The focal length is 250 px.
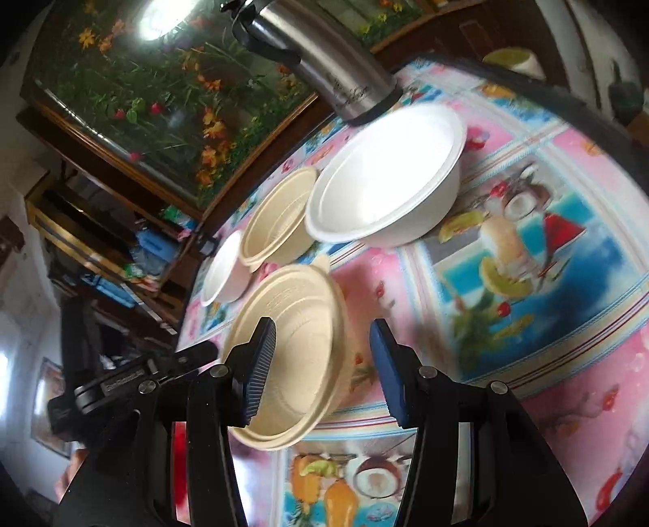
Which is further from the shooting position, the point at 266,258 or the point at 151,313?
the point at 151,313

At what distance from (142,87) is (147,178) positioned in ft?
1.96

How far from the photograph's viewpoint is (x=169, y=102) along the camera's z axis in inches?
36.76

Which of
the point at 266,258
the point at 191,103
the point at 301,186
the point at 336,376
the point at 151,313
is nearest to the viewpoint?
the point at 336,376

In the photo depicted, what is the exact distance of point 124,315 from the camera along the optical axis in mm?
2929

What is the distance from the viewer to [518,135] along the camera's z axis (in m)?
0.14

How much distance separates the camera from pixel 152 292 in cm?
186.4

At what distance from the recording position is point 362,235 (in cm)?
14.3

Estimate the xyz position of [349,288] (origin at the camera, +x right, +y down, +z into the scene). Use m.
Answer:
(0.024, 0.019, 0.212)

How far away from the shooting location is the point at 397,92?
0.32 meters

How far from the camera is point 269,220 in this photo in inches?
14.09

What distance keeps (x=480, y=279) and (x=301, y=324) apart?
16.1cm

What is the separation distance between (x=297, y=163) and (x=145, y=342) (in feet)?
12.66

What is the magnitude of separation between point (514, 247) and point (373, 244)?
101 mm

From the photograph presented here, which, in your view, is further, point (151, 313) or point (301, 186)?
point (151, 313)

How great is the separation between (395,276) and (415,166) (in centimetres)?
10.6

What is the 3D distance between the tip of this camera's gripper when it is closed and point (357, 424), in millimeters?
73

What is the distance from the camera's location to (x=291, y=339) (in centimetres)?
23.3

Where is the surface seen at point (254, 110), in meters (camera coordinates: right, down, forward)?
(-0.338, -0.791, 1.068)

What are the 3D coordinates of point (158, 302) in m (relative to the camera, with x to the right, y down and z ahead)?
(-1.606, 0.369, 2.075)

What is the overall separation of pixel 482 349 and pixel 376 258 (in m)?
0.12

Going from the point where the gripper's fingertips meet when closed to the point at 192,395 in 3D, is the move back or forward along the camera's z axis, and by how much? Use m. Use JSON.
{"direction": "back", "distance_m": 0.065}

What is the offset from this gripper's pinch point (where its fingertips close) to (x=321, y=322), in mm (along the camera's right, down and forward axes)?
(-1, 13, 86)

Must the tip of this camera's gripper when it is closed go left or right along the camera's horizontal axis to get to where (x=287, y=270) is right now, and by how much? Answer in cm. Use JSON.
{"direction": "left", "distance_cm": 2.9}

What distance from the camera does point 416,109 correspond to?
17.6cm

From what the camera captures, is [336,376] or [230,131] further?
[230,131]

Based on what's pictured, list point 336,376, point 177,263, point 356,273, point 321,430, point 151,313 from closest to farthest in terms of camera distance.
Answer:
point 336,376
point 321,430
point 356,273
point 177,263
point 151,313
